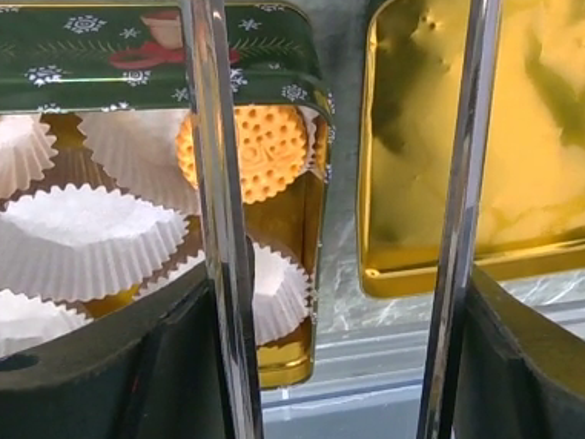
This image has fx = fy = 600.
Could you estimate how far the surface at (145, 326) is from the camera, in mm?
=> The depth is 96 mm.
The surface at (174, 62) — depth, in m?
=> 0.175 m from the camera.
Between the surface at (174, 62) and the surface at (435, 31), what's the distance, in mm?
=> Close to 98 mm.
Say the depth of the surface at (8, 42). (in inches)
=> Approximately 7.1 in.
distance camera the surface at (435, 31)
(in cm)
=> That's 21.5 cm.
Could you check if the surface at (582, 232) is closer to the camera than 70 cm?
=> Yes.
